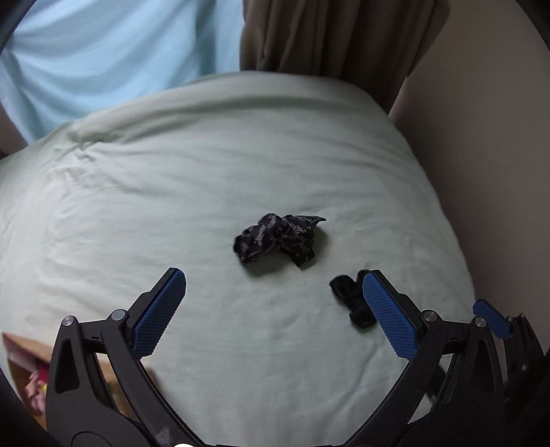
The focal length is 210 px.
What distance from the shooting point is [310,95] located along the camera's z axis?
1.543 ft

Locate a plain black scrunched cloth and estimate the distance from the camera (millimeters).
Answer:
(349, 299), 259 millimeters

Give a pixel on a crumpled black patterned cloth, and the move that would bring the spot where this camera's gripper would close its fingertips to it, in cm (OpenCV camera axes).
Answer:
(276,242), offset (0.4, 0.4, 14.7)

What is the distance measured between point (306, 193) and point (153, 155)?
0.309 meters

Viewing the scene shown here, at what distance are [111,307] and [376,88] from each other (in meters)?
0.968

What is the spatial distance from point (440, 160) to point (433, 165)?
0.101ft

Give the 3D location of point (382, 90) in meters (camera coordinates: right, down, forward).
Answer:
(0.407, -0.460, 0.621)

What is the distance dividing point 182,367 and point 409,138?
0.854m

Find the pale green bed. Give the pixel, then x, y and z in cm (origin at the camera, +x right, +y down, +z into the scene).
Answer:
[171, 192], at (-17.8, -3.6, 33.7)

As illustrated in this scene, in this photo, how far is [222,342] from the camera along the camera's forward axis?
0.765 ft

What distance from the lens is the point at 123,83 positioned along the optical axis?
0.485 m

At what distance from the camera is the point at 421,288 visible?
29.6 centimetres

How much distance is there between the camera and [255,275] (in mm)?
286

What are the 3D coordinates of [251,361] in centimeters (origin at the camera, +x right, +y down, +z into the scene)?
(-3.0, 19.3, 22.4)

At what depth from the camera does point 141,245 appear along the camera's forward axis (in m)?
0.283

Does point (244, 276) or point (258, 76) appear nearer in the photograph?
point (244, 276)

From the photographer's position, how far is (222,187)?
1.159ft

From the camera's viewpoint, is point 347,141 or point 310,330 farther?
point 347,141

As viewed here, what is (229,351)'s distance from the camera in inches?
8.97

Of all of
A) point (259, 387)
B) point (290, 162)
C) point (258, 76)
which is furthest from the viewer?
point (258, 76)
